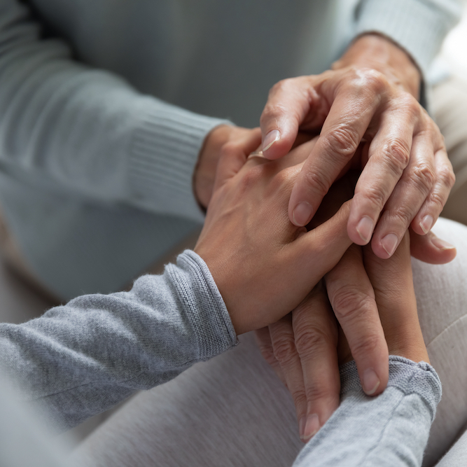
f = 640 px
(1) How far back from the lens is the ribbed cuff at 169,158?
Solution: 50.8 centimeters
